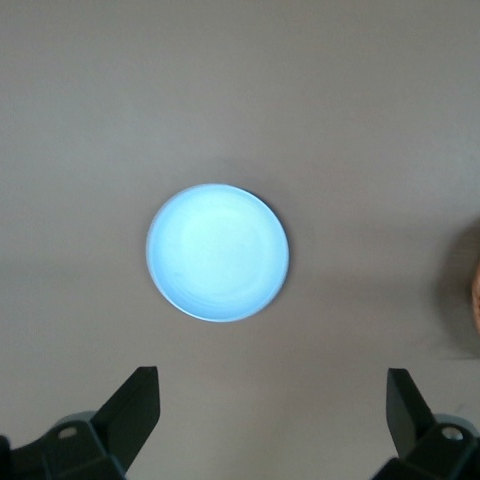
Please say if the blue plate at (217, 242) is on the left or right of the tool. For the blue plate at (217, 242), it's left.
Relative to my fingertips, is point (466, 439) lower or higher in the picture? Point (466, 439) is lower in the picture.
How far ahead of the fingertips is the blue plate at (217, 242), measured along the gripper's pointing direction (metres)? It's 0.407 metres.
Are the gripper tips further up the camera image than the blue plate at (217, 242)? No.
